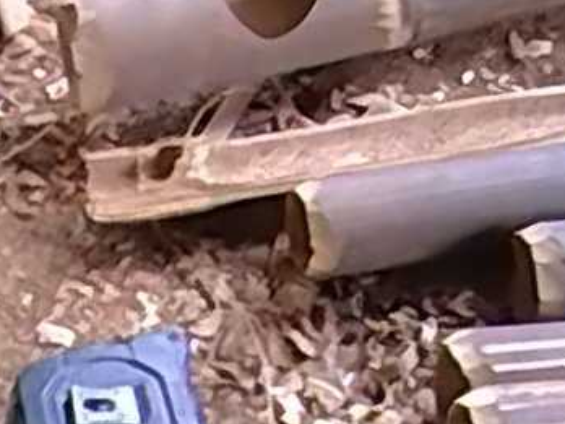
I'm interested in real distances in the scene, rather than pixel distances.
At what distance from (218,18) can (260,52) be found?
33mm

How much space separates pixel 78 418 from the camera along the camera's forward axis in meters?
0.486

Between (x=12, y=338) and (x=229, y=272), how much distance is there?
0.105m

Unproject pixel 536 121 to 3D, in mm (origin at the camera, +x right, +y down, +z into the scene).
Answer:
(139, -50, 647)

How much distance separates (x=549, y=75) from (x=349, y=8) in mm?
134

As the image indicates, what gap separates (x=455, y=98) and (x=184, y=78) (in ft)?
0.497

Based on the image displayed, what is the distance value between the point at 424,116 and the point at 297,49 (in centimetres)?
7.8

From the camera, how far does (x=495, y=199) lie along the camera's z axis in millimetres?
571

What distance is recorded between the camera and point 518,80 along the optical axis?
685 mm

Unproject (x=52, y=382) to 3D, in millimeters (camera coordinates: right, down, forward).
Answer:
(-91, 67, 493)

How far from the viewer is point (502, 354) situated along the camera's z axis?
493mm

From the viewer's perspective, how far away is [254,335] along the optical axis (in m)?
0.563

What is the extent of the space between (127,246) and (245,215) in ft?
0.200

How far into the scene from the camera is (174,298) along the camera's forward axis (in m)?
0.584

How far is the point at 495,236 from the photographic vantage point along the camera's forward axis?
0.572 meters

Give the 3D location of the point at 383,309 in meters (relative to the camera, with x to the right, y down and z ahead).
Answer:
(0.049, 0.047, 0.582)

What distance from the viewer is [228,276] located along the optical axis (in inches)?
23.31

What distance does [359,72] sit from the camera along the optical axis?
68.1cm
